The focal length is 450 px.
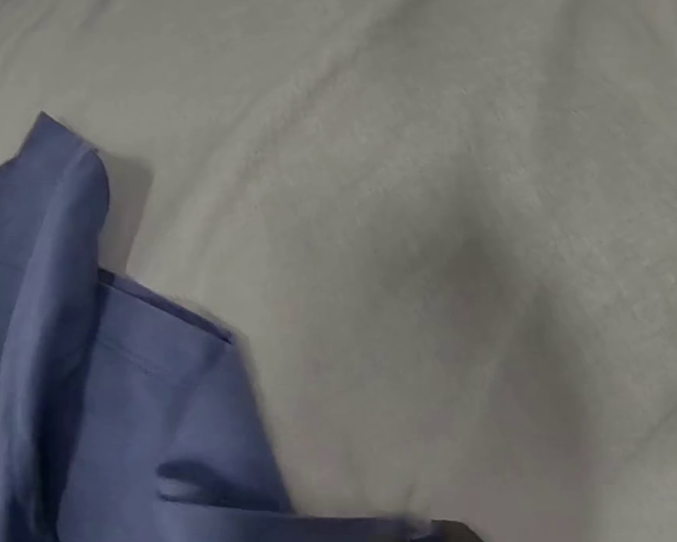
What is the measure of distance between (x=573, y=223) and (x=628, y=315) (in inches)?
1.39

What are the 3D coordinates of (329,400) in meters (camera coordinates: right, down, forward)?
(-0.003, 0.035, 0.119)

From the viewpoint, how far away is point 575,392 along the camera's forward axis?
0.106 metres

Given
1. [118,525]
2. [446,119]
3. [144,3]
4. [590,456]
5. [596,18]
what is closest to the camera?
[590,456]

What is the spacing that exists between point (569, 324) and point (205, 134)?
159 mm

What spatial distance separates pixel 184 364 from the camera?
13.4 centimetres

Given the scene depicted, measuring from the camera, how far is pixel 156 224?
16.5 cm

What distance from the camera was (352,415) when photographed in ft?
0.381

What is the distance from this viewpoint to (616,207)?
13.1 centimetres

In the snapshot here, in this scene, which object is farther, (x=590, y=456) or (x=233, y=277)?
(x=233, y=277)

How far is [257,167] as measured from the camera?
16.7 centimetres

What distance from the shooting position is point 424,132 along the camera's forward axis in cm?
15.9

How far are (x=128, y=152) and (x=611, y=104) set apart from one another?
210 mm

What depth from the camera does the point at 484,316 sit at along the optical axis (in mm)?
122

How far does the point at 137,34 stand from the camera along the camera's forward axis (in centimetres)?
26.0

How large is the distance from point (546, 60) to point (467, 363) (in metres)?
0.142

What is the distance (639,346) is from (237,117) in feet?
0.571

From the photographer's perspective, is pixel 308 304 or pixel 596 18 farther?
pixel 596 18

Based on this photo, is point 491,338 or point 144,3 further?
point 144,3

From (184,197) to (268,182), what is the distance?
35mm

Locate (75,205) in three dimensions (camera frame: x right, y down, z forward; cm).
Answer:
(-9.5, -2.6, 14.6)

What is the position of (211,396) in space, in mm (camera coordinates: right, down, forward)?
(-39, 36, 126)

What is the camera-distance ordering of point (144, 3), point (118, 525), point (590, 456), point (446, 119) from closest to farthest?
point (590, 456) → point (118, 525) → point (446, 119) → point (144, 3)
